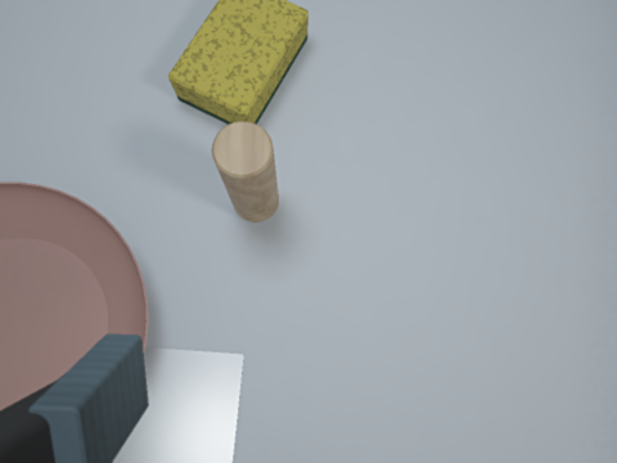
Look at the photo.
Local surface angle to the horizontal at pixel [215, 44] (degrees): 0
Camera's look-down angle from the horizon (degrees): 75
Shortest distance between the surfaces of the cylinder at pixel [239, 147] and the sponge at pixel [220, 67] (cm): 3.5
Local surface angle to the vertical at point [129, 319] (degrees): 60
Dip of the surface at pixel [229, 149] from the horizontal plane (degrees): 0
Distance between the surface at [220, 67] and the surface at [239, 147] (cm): 10.4
